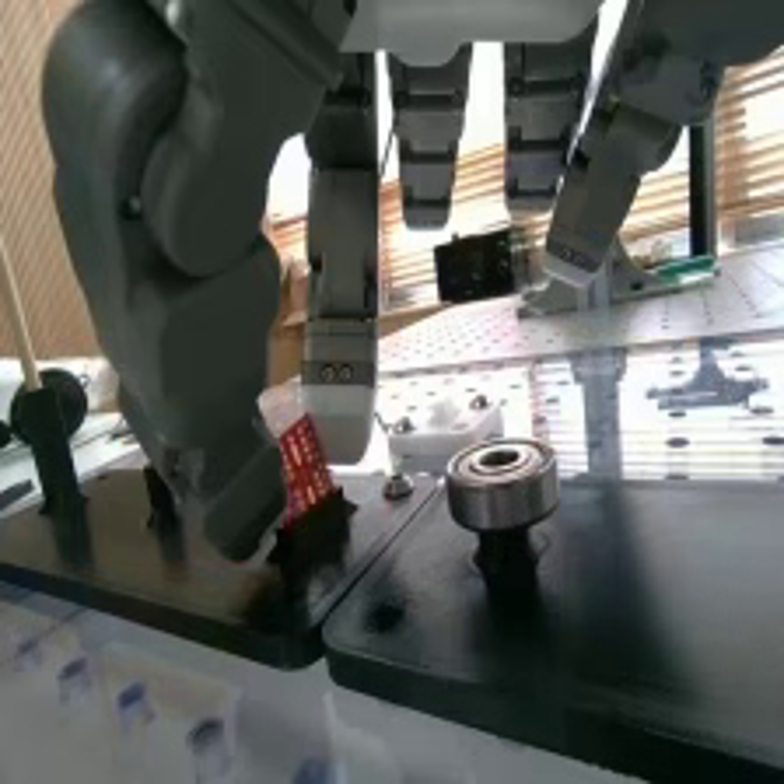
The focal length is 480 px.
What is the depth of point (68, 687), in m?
0.110
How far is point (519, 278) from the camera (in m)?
2.466
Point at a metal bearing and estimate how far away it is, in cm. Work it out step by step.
Position in the image: (505, 484)
Edges: (449, 484), (558, 484)
Span in pixels = 558 - 449 = 109 px
Actual span: about 2.2 cm
Distance from the camera = focal length * actual span / span in pixels = 480 * 2.2 / 109 = 9.7 cm
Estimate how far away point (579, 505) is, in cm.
11.8
